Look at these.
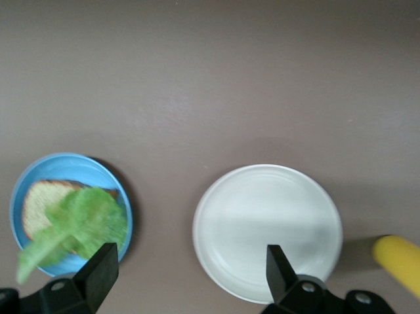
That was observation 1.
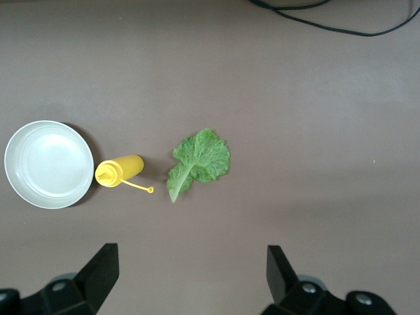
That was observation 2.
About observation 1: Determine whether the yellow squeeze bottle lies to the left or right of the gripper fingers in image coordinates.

Right.

